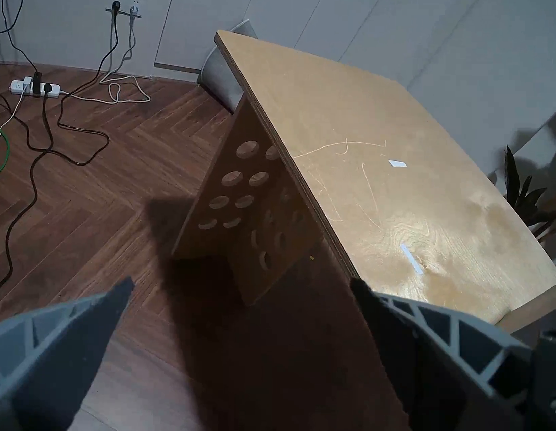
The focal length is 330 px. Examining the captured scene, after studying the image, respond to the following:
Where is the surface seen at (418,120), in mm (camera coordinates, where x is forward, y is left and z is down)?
(789, -344, -228)

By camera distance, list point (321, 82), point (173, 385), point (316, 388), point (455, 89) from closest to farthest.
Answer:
point (321, 82) → point (173, 385) → point (316, 388) → point (455, 89)

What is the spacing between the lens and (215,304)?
108.6cm

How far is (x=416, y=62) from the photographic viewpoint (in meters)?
1.87

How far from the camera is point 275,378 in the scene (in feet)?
3.39

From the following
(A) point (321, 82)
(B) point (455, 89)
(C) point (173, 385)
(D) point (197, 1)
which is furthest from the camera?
(B) point (455, 89)

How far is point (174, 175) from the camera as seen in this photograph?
1.34m

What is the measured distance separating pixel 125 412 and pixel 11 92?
1.34 meters

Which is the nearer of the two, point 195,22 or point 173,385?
point 173,385

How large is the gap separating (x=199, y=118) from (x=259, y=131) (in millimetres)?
1021

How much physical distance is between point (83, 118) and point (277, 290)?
1087 millimetres

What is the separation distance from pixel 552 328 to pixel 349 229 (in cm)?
22.2

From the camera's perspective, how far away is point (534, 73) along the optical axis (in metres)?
1.45

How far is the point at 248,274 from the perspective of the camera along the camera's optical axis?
111.3 cm

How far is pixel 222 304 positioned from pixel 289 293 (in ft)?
0.94

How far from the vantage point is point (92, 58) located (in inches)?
58.71

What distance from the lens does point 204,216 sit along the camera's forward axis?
38.21 inches

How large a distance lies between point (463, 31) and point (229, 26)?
1.30 m

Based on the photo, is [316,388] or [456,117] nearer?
[316,388]

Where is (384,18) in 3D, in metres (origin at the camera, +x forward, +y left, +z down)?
(1.885, -0.659, -1.183)

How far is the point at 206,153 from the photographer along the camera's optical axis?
5.011 feet

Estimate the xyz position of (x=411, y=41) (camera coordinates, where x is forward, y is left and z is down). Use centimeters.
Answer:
(179.0, -77.2, -98.2)

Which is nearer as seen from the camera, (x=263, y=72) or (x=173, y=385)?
(x=263, y=72)
